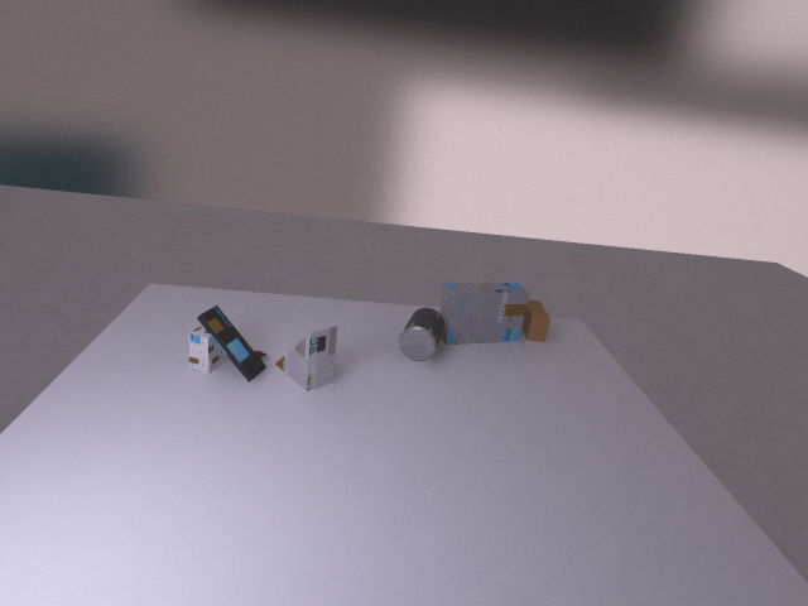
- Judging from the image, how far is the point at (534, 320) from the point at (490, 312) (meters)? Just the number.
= 0.116
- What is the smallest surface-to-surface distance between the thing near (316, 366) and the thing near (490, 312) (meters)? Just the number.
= 0.292
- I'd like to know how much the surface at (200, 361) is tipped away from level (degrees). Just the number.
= 90
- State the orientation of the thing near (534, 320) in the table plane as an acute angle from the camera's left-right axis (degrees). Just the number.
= 89
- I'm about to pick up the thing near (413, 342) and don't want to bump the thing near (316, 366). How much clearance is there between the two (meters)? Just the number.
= 0.164
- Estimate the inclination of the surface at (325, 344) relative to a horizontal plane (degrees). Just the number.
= 90
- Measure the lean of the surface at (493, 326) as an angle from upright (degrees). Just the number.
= 0
